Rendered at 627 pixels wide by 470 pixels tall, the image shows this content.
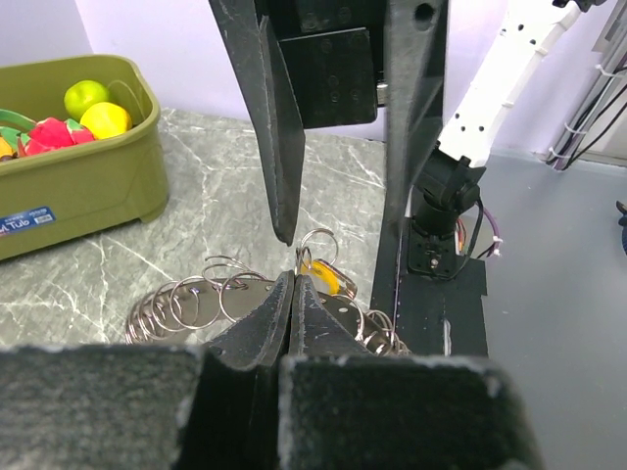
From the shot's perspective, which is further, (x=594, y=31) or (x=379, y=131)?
(x=379, y=131)

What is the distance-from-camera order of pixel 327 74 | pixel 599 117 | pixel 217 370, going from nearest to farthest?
pixel 217 370, pixel 327 74, pixel 599 117

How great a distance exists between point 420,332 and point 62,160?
0.48m

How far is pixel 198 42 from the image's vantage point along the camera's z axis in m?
0.77

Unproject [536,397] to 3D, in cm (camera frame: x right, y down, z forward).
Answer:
(25.9, 18.4, 43.8)

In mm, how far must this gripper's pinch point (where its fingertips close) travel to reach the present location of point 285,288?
23

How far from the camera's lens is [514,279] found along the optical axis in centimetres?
55.5

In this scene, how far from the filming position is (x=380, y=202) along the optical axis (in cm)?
66.2

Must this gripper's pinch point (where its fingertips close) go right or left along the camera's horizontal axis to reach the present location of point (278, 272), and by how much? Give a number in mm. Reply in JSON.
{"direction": "left", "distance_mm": 42}

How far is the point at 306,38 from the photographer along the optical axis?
16.9cm

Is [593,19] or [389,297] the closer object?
[389,297]

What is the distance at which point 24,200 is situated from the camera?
0.46 meters

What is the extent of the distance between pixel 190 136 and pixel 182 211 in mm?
222

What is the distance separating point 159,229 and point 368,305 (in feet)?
1.11

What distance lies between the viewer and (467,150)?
0.48m

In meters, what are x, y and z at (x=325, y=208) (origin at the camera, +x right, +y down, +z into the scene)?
(0.023, -0.049, 0.645)

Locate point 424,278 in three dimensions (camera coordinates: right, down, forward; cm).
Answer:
(16.1, 5.9, 54.8)

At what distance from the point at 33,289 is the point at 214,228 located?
0.826ft

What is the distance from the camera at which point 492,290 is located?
1.772ft

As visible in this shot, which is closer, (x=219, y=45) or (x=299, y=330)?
(x=299, y=330)

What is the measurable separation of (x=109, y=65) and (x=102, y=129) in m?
0.14

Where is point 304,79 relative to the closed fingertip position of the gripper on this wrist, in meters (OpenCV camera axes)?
(0.002, -0.094, 0.035)

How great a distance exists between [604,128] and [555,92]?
0.357 feet

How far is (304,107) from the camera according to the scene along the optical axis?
196mm

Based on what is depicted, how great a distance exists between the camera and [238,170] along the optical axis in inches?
27.67

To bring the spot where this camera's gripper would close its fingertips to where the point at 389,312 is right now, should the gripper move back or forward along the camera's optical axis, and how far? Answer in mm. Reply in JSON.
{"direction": "forward", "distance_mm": 362}

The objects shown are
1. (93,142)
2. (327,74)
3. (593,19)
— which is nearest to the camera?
(327,74)
